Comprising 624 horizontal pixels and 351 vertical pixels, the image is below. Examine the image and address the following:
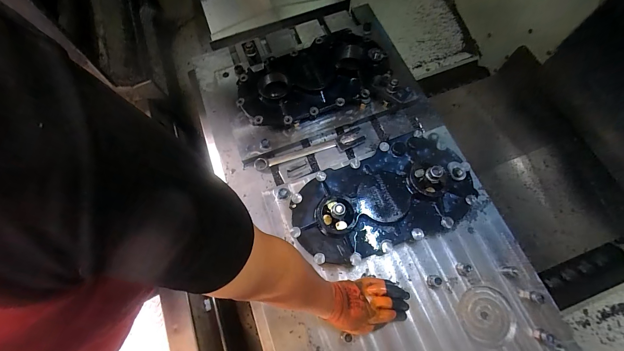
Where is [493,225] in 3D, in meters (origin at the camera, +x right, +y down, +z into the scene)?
(0.414, 0.115, 0.627)

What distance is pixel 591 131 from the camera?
102.3 cm

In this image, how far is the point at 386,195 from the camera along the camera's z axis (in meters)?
0.582

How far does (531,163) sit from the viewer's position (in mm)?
1082

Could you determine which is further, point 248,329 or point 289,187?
point 248,329

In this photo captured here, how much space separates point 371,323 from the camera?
1.728 feet

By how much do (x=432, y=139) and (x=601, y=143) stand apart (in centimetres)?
83.2

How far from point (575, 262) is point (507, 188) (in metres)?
0.475

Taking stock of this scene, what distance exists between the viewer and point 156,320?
47.81 inches

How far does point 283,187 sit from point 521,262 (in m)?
0.555

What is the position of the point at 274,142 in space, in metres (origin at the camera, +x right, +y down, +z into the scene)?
(-0.096, -0.085, 0.711)

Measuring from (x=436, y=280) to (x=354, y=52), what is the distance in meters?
0.609

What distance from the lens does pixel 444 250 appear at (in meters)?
0.616

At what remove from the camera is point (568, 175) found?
1.091 m

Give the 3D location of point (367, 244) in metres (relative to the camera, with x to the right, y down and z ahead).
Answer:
(0.117, 0.147, 0.584)

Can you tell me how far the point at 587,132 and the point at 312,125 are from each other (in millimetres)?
1081

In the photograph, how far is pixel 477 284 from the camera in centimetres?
59.2

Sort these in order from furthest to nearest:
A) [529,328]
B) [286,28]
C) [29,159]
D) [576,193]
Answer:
[576,193], [286,28], [529,328], [29,159]

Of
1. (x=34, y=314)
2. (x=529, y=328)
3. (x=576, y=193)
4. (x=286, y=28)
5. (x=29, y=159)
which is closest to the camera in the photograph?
(x=29, y=159)

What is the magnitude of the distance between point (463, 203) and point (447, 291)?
19.2 cm

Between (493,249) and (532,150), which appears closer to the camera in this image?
(493,249)

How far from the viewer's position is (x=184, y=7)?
3.737ft

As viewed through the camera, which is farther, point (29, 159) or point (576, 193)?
point (576, 193)
